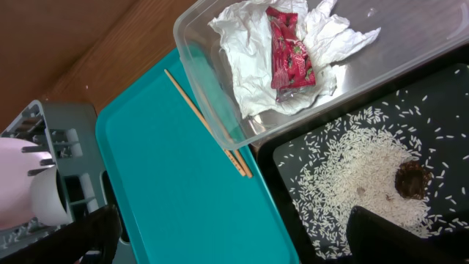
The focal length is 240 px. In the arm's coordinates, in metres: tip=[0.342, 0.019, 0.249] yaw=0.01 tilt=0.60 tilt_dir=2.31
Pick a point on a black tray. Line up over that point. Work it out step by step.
Black tray: pixel (451, 242)
Where the gripper would land: (310, 158)
Offset right in the image ≈ 0.149 m
Offset up in the image ≈ -0.083 m
Image right, in the arm's axes = (cos(yaw), sin(yaw)) = (cos(0.01), sin(0.01)) = (1.000, 0.010)
Image up, in the arm's axes = (-sin(yaw), cos(yaw)) = (-0.010, 1.000)
Move = offset right * image right + offset up * image up = 0.149 * (1.000, 0.010) + (-0.083) * (-0.010, 1.000) = (0.150, -0.082) m
Goal = tip + move = (0.342, 0.019) + (0.150, -0.082) = (0.492, -0.063) m
Length of the move = sqrt(0.150^2 + (-0.082)^2) = 0.171 m
Lined up already (within 0.02 m)? 0.171 >= 0.02, so no
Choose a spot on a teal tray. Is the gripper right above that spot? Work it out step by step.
Teal tray: pixel (201, 215)
Where the gripper would land: (310, 158)
Offset right in the image ≈ -0.176 m
Offset up in the image ≈ -0.106 m
Image right, in the arm's axes = (cos(yaw), sin(yaw)) = (cos(0.01), sin(0.01)) = (1.000, 0.010)
Image up, in the arm's axes = (-sin(yaw), cos(yaw)) = (-0.010, 1.000)
Move = offset right * image right + offset up * image up = -0.176 * (1.000, 0.010) + (-0.106) * (-0.010, 1.000) = (-0.175, -0.108) m
Goal = tip + move = (0.342, 0.019) + (-0.175, -0.108) = (0.167, -0.089) m
Length of the move = sqrt((-0.175)^2 + (-0.108)^2) = 0.206 m
Lined up (within 0.02 m)? 0.206 >= 0.02, so no
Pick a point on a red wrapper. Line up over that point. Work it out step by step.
Red wrapper: pixel (292, 67)
Where the gripper would land: (310, 158)
Offset right in the image ≈ -0.016 m
Offset up in the image ≈ 0.115 m
Image right, in the arm's axes = (cos(yaw), sin(yaw)) = (cos(0.01), sin(0.01)) = (1.000, 0.010)
Image up, in the arm's axes = (-sin(yaw), cos(yaw)) = (-0.010, 1.000)
Move = offset right * image right + offset up * image up = -0.016 * (1.000, 0.010) + 0.115 * (-0.010, 1.000) = (-0.017, 0.115) m
Goal = tip + move = (0.342, 0.019) + (-0.017, 0.115) = (0.325, 0.134) m
Length of the move = sqrt((-0.017)^2 + 0.115^2) = 0.116 m
Lined up already (within 0.02 m)? 0.116 >= 0.02, so no
